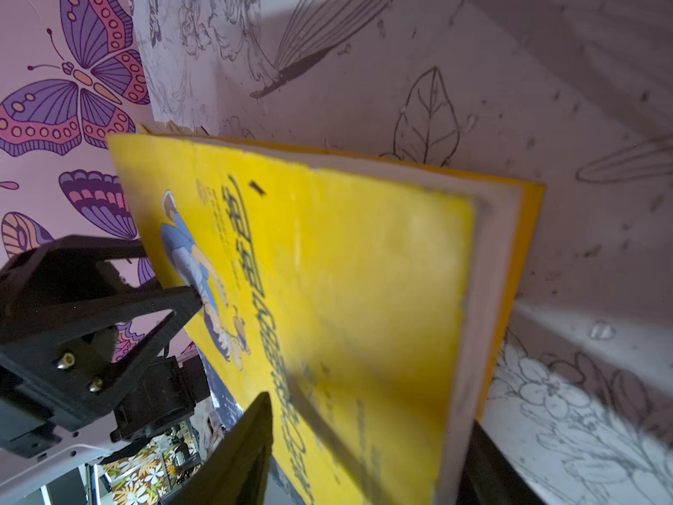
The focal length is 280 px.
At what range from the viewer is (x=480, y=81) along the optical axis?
86 mm

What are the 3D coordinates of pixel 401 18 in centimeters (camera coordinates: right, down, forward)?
(2.4, -8.1, 10.2)

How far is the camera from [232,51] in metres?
0.21

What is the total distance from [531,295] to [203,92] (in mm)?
317

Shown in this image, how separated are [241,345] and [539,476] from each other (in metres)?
0.14

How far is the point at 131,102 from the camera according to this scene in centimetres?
52.8

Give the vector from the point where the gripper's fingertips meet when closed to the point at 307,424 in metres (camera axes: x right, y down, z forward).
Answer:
(-0.016, 0.016, 0.021)

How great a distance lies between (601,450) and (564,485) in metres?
0.02

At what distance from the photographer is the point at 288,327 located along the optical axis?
10.1 cm

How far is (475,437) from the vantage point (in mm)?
70

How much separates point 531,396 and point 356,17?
15.6 centimetres

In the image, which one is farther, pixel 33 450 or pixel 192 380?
pixel 192 380

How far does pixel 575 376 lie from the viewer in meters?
0.09

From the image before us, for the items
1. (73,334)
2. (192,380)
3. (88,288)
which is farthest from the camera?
(192,380)

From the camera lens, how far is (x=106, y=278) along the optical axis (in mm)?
204

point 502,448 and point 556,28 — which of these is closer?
point 556,28

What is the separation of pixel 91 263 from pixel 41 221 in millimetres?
477

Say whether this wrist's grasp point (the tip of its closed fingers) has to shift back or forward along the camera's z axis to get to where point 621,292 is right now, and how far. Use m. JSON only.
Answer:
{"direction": "back", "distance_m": 0.023}

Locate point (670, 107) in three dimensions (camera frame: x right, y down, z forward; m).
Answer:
(0.074, -0.030, 0.058)

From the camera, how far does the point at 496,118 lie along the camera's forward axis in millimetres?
86

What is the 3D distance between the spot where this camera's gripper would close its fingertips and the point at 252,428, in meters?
0.03

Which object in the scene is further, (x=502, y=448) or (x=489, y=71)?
(x=502, y=448)

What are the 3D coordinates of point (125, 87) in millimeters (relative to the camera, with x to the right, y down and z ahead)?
(-368, -272, 516)

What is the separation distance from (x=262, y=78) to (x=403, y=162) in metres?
0.13

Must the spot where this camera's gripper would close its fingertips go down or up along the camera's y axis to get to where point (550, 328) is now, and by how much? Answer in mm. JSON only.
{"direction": "up", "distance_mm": 25}

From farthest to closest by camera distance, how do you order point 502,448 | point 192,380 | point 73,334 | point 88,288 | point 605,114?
1. point 192,380
2. point 88,288
3. point 73,334
4. point 502,448
5. point 605,114

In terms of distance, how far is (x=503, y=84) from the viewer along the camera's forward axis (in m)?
0.08
